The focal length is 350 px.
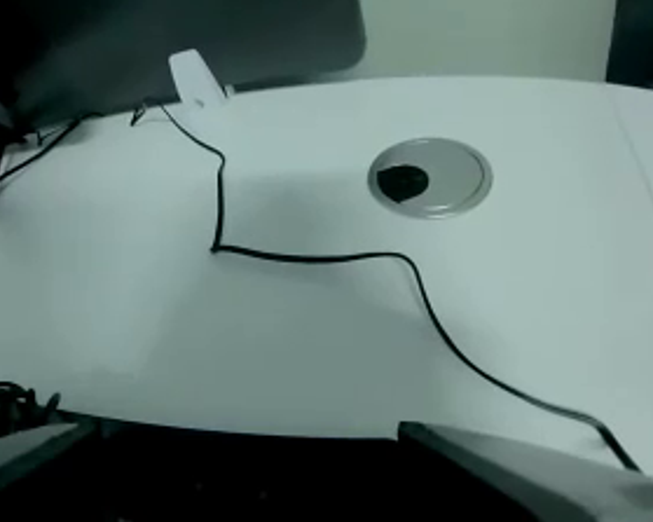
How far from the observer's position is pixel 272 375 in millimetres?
144

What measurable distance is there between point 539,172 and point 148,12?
317mm

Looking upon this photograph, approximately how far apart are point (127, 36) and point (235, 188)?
209 mm

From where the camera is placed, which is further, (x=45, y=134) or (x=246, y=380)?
(x=45, y=134)

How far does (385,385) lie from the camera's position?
0.444 feet

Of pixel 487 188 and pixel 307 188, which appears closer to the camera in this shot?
pixel 487 188

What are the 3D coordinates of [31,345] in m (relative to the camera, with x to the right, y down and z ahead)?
(-0.186, 0.056, 0.175)

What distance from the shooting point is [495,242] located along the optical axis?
165mm

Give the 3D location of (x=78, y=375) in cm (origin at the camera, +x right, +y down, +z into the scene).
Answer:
(-13.2, 6.4, 15.7)

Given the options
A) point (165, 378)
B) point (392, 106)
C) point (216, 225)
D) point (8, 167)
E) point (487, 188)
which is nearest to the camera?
point (165, 378)

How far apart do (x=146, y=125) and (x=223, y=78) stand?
4.15 inches

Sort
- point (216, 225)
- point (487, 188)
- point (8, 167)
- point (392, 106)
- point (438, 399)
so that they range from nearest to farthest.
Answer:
point (438, 399) < point (487, 188) < point (216, 225) < point (392, 106) < point (8, 167)

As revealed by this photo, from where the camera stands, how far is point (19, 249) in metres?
0.25

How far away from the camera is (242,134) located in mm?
268

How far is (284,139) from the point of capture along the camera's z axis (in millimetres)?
249

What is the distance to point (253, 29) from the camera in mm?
245

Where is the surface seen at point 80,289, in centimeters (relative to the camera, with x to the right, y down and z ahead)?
(-16.0, 1.9, 19.7)

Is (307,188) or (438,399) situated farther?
(307,188)

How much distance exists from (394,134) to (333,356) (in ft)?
0.50

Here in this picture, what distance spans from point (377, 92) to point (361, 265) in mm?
164

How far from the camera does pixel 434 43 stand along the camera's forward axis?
287mm

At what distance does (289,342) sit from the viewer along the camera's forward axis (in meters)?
0.15

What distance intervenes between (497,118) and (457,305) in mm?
142
